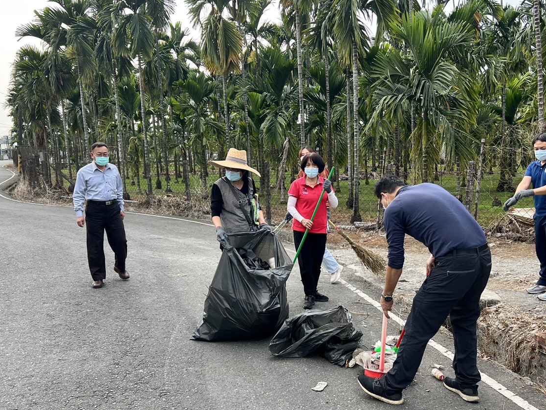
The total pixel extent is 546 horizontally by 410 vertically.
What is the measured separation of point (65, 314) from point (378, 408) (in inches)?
150

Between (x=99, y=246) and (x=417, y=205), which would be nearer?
(x=417, y=205)

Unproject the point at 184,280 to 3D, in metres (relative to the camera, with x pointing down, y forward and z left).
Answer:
(1.07, 7.33, 1.26)

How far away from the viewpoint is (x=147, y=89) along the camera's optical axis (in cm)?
2354

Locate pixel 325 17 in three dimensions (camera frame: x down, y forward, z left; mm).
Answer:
(-4931, 13602, -1392)

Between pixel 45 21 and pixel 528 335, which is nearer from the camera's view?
pixel 528 335

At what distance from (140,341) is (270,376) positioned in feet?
4.92

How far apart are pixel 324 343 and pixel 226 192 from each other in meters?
2.03

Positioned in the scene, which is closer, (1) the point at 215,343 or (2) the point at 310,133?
(1) the point at 215,343

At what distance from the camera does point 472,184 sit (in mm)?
9690

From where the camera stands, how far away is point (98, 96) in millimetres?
25626

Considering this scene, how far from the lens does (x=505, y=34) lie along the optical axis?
71.8ft

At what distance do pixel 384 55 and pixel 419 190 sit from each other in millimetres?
9146

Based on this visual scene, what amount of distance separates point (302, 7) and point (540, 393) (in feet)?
39.5

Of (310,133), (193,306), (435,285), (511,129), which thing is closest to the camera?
(435,285)

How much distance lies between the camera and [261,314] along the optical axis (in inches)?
184

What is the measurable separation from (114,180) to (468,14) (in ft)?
32.6

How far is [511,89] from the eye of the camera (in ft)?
60.8

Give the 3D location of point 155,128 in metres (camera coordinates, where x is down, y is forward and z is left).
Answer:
(-4.10, 28.08, 6.32)

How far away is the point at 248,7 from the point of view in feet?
53.0

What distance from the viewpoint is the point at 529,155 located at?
9126 mm

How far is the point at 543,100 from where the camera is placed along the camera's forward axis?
10.7 meters

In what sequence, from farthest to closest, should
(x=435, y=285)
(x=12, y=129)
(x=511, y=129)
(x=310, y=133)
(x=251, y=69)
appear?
(x=12, y=129), (x=251, y=69), (x=310, y=133), (x=511, y=129), (x=435, y=285)
